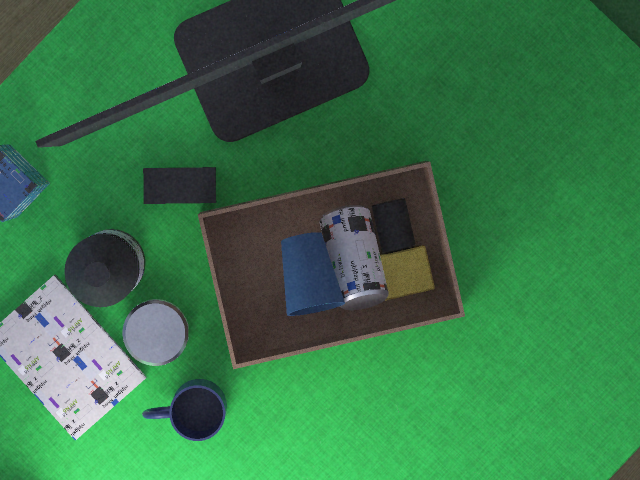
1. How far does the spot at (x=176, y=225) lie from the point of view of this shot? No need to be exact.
approximately 381cm
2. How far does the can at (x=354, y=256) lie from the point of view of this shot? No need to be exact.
approximately 371cm
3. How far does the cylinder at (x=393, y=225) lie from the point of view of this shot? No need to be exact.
approximately 377cm
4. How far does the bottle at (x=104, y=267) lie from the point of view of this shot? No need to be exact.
approximately 350cm
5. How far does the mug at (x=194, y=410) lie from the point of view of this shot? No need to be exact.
approximately 382cm
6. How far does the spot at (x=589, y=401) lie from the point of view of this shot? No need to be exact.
approximately 383cm
